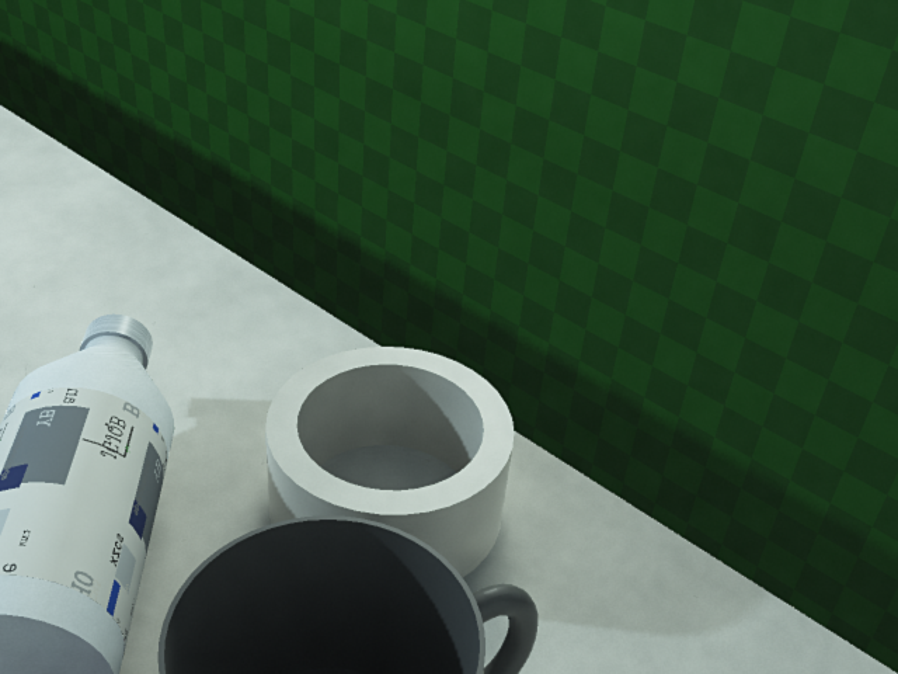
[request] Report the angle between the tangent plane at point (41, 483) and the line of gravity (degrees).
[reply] 88
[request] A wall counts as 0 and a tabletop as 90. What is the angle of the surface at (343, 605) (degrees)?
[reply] 0
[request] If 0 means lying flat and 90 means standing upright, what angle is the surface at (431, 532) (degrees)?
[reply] 90
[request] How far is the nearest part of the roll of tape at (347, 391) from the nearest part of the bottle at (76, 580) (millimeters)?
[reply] 40
